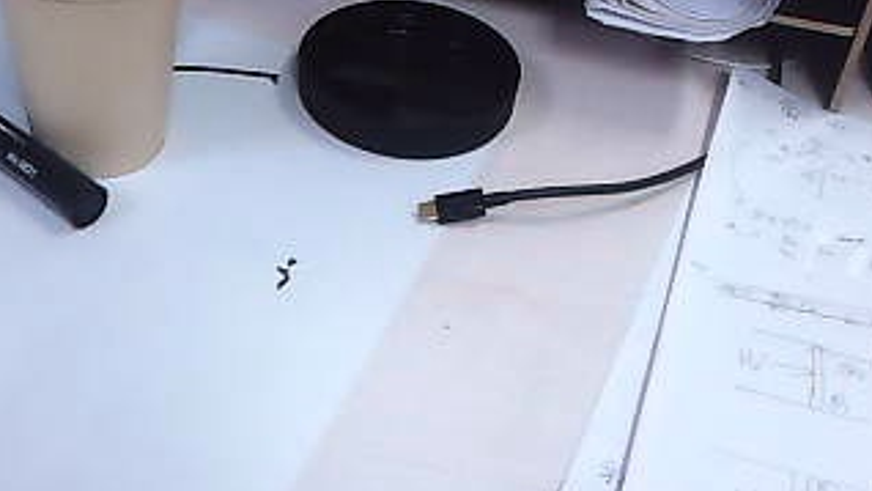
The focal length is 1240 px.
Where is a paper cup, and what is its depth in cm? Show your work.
Location: (94, 56)
Edges: (14, 53), (179, 12)
Size in the image = √((179 − 14)² + (53 − 12)²) = 170 px
Actual size ≈ 6.2 cm
Distance = focal length × actual size / size in the image = 1240 × 6.2 / 170 = 45.2 cm
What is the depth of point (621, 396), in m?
0.428
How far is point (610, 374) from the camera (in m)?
0.436
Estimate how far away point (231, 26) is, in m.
0.592
